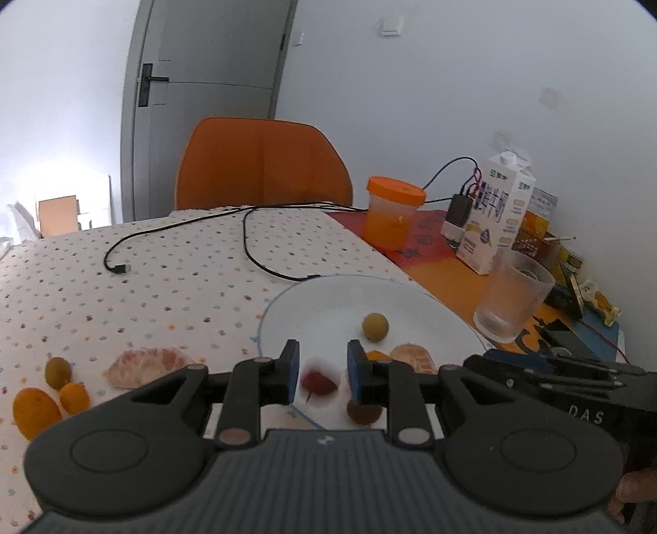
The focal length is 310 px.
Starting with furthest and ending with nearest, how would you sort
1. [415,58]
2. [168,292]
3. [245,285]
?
[415,58]
[245,285]
[168,292]

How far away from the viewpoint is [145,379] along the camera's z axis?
0.19m

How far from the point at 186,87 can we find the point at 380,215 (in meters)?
1.41

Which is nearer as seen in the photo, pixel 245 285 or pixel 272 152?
pixel 245 285

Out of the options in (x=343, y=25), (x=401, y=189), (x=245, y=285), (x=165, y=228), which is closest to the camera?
(x=245, y=285)

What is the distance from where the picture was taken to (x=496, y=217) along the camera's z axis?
0.45 meters

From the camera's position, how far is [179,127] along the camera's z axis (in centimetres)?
133.9

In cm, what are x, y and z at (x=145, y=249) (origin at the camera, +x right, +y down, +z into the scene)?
(-24.5, -3.3, 36.5)

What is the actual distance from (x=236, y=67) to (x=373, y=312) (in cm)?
163.3

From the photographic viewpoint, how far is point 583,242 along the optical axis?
559 mm

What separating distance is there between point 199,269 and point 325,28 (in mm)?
1433

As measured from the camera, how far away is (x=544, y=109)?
55.5 centimetres

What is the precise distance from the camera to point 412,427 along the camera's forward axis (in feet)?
0.20

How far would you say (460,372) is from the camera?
3.54 inches

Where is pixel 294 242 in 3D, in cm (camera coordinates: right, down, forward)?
(-4.7, -4.8, 46.1)

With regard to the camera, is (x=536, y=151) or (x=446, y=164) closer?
(x=536, y=151)

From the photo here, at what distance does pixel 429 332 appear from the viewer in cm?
29.8

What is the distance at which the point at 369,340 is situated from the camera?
0.29 m

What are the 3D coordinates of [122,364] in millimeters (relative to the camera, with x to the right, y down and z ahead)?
(-158, 70, 192)

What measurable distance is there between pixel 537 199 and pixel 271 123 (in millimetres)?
715

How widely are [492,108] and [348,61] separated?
2.296 ft

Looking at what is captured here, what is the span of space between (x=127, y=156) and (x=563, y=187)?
5.891 feet

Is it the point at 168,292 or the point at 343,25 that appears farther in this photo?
the point at 343,25
